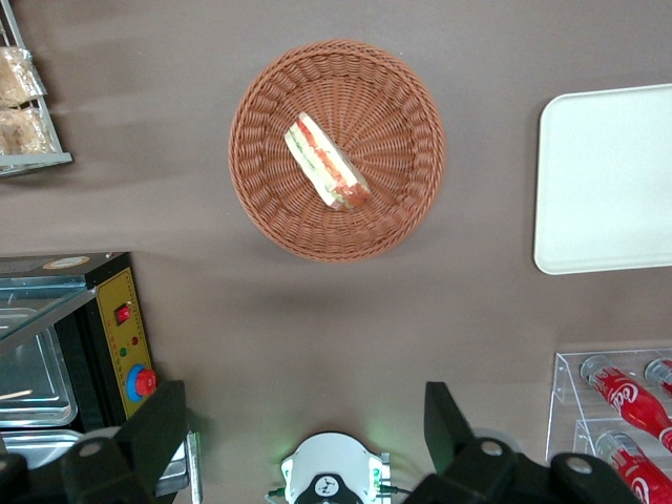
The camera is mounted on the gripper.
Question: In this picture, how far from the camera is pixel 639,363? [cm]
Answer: I'd say 68.2 cm.

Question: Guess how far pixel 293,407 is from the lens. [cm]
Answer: That's 73.6 cm.

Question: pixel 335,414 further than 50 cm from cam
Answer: Yes.

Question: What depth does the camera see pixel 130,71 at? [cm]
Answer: Estimated at 58.1 cm.

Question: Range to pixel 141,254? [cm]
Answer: Around 66.1 cm.

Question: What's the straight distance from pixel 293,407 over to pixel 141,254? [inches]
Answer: About 14.7 in, straight-line.

